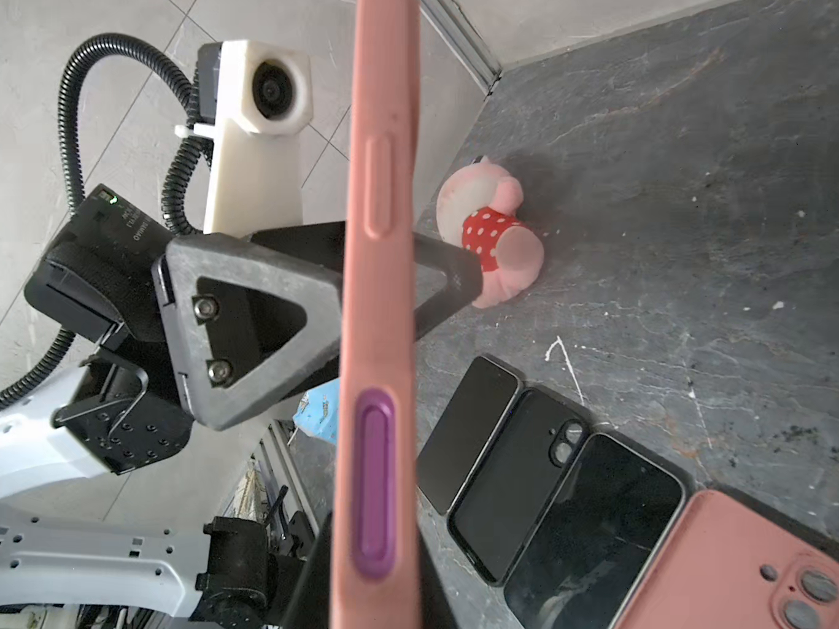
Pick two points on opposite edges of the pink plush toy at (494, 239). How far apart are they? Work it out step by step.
Physical size ≈ 15.7 cm
Endpoints: (461, 169), (519, 292)
Size in the image = √((519 − 461)² + (292 − 169)²) = 136 px
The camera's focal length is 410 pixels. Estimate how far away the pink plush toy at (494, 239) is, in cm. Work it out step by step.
Distance = focal length × physical size / size in the image = 410 × 15.7 / 136 = 47.3 cm
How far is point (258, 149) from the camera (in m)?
0.17
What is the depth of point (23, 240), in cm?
55.1
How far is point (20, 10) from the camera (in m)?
0.50
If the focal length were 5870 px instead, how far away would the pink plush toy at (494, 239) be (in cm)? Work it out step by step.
Distance = focal length × physical size / size in the image = 5870 × 15.7 / 136 = 677.6 cm
